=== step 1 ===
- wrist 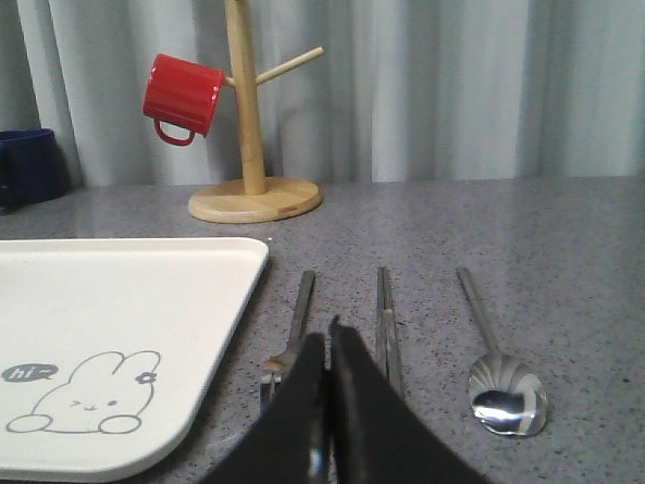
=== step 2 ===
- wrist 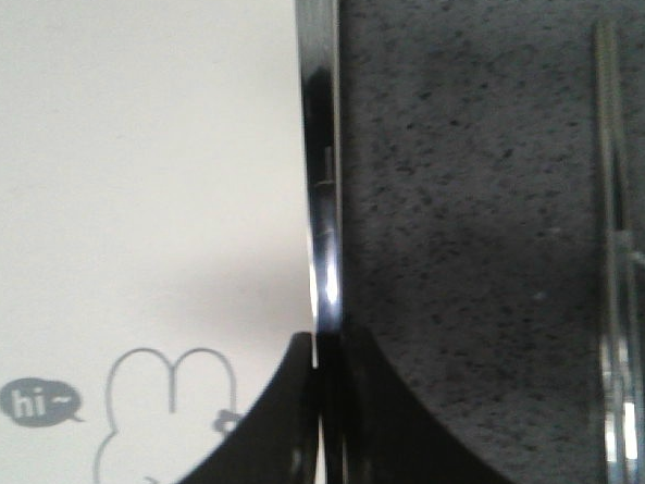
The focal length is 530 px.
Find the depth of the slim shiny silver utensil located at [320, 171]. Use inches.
5 inches
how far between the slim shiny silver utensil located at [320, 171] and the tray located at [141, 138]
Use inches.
4 inches
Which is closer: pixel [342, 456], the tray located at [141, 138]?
pixel [342, 456]
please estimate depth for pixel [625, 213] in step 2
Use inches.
7 inches
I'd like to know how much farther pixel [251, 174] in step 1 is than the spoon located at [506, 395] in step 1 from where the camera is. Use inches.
13 inches
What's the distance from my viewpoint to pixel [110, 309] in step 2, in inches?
8 inches
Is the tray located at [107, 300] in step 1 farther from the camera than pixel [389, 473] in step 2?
yes
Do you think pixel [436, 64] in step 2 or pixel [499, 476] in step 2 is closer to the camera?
pixel [499, 476] in step 2
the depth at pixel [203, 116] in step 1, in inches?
21 inches
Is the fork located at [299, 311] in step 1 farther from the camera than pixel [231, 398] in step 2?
yes
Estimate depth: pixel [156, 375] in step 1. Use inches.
12 inches
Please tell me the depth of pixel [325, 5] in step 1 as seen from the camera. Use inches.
24 inches
